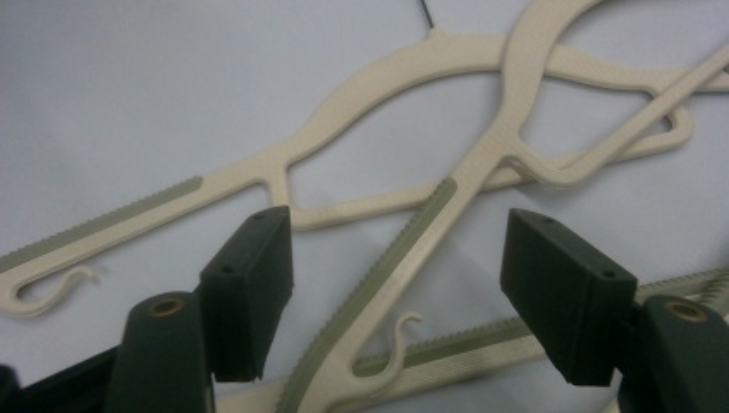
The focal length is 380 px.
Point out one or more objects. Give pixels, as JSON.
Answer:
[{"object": "hangers", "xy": [404, 250]}]

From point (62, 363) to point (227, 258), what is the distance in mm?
87

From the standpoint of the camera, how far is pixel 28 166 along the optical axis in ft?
0.468

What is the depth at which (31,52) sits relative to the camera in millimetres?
166

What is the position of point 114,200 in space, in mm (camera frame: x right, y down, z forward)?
(-91, -2, 136)

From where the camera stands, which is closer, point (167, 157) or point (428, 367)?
point (428, 367)

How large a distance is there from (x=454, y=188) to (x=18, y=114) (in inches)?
6.99

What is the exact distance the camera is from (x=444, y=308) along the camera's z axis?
11.8 centimetres

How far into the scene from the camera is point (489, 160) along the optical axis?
13.3cm

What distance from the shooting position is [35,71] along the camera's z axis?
0.162 metres

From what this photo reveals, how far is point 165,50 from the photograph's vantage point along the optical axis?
6.47 inches

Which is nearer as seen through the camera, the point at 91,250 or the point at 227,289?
the point at 227,289

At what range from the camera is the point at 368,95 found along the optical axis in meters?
0.149

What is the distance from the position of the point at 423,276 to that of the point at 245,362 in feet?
0.224

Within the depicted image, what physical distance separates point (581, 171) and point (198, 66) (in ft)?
0.523

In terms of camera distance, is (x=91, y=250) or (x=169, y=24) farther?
(x=169, y=24)

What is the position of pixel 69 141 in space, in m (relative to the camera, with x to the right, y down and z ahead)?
(-0.116, -0.025, 0.147)

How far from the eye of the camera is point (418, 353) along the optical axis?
0.111 meters
